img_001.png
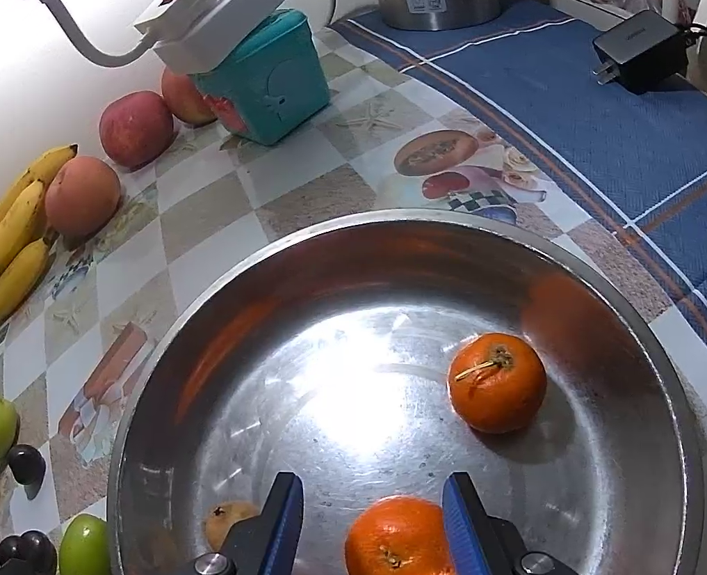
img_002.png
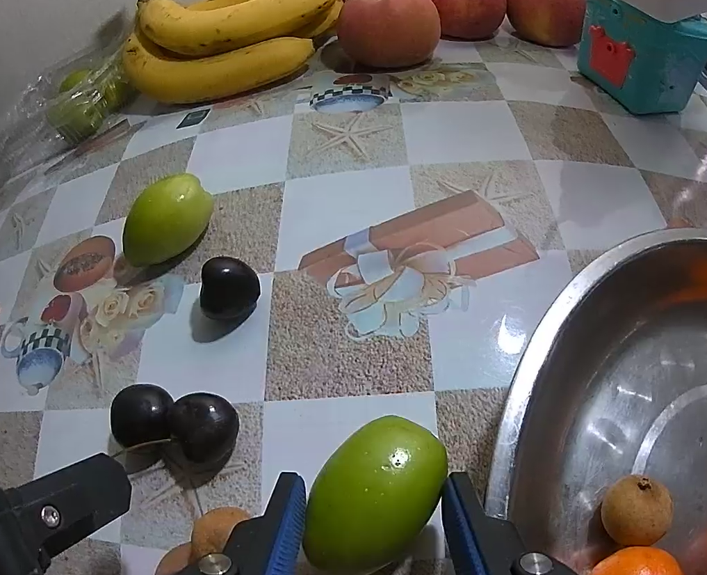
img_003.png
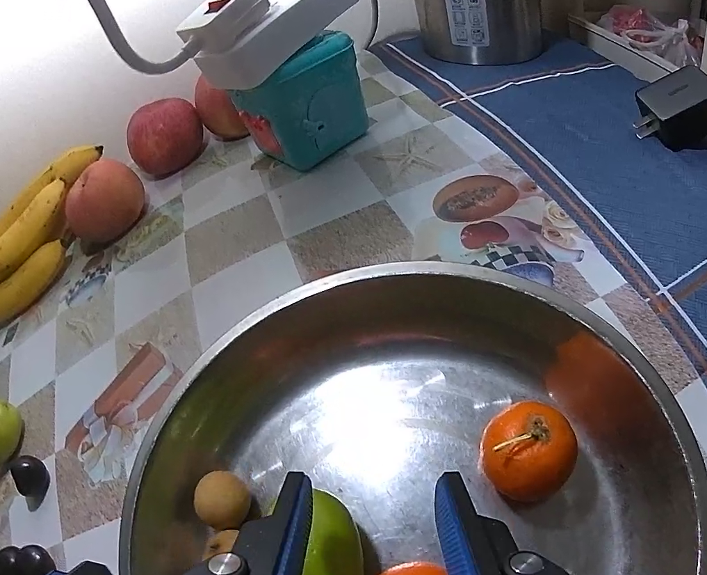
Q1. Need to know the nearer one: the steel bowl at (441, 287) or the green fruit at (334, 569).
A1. the green fruit

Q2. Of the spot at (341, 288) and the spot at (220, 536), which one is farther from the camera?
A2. the spot at (341, 288)

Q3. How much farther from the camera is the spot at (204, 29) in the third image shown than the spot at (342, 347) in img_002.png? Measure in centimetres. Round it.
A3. 3 centimeters

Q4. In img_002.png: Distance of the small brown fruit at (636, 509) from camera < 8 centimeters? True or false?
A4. false

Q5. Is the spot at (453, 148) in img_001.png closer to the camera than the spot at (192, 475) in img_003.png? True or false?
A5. false

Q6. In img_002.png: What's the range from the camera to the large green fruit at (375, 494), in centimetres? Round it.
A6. 11 centimeters

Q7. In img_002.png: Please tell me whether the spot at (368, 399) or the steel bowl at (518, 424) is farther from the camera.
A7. the spot at (368, 399)

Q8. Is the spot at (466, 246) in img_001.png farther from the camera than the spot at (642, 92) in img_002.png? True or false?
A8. false

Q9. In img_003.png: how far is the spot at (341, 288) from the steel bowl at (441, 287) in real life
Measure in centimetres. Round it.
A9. 4 centimeters

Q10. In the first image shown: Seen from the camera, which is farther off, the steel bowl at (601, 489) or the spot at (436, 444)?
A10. the spot at (436, 444)

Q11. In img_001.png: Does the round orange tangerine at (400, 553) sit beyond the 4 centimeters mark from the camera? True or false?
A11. true

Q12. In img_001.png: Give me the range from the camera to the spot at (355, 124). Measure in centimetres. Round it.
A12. 29 centimeters

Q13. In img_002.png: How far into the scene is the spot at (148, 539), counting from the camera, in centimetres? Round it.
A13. 14 centimeters

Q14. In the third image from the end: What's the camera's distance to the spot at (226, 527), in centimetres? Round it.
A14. 14 centimeters

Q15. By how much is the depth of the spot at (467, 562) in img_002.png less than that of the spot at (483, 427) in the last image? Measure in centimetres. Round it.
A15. 9 centimeters

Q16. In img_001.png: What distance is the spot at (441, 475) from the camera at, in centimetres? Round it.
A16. 15 centimeters

